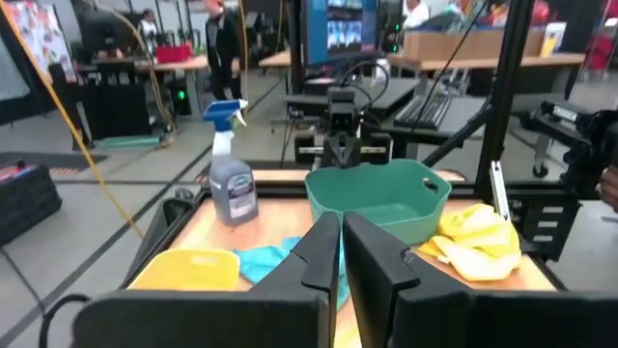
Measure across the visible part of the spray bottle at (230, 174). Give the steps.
True size ≈ 28.7 cm
Opposite edges: (223, 100), (236, 224)
Size in pixels = √((236 - 223)² + (224 - 100)²) = 125 px
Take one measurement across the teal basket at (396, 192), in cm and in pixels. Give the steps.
True size ≈ 29.0 cm
Opposite edges: (307, 176), (443, 210)
Size in pixels = √((443 - 307)² + (210 - 176)²) = 140 px
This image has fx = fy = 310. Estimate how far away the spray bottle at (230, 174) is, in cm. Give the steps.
Depth = focal length · true size / size in pixels = 310 · 28.7 / 125 = 71.2 cm
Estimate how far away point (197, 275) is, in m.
0.55
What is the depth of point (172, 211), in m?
0.81
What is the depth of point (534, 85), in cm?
273.6
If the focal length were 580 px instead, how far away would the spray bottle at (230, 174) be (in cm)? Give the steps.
Depth = focal length · true size / size in pixels = 580 · 28.7 / 125 = 133.2 cm
